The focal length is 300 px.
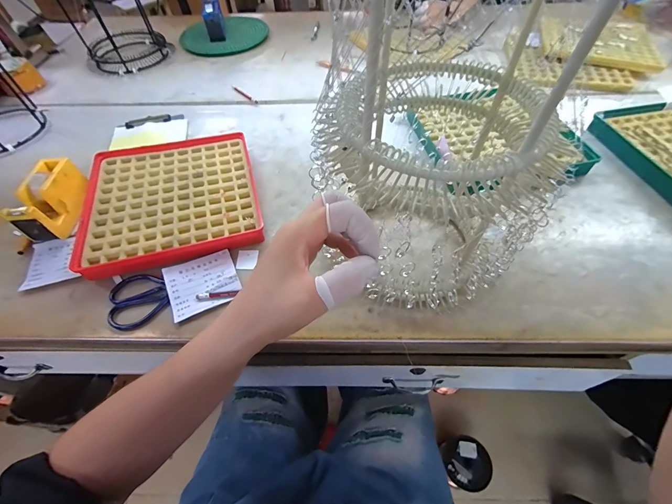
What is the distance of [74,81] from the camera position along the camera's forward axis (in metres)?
0.74

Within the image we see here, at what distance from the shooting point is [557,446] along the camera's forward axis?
849 millimetres

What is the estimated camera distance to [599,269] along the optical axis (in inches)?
17.24

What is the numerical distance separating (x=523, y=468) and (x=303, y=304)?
107.9 cm

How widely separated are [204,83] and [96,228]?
0.49 m

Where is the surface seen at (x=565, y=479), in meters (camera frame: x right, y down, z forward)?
(0.616, 0.609, 0.817)

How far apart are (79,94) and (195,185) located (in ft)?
1.63

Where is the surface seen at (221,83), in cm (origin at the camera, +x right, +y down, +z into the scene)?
(-28.9, -42.6, 77.0)

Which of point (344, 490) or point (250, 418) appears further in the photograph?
point (250, 418)

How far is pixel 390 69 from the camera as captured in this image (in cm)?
35.0

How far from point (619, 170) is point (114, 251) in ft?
2.83

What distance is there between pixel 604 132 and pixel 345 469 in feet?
2.52

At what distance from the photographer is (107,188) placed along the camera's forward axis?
0.51 m

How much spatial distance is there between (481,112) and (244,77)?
669mm

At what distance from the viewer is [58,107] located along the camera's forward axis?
705mm

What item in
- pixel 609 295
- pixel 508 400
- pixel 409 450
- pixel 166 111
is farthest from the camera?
pixel 508 400

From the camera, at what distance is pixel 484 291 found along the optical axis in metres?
0.43

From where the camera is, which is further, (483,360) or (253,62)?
(253,62)

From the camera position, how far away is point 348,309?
407 mm

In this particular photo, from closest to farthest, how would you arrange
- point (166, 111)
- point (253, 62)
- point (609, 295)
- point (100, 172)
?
point (609, 295) < point (100, 172) < point (166, 111) < point (253, 62)

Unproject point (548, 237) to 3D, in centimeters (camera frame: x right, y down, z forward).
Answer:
(33.1, -2.2, 47.5)

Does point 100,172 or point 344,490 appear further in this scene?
point 100,172

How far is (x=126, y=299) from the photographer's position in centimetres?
44.6
